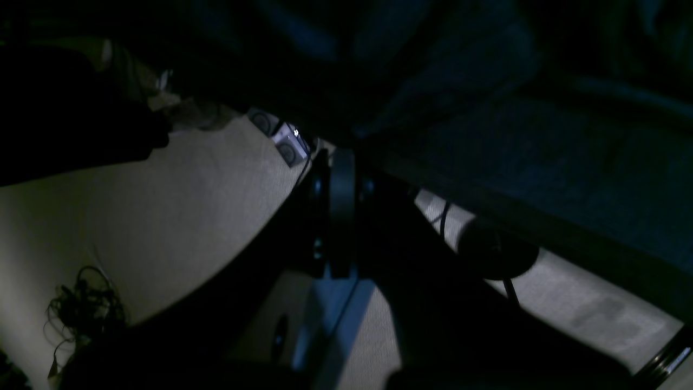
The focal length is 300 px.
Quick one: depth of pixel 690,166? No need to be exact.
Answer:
It's about 4 in away.
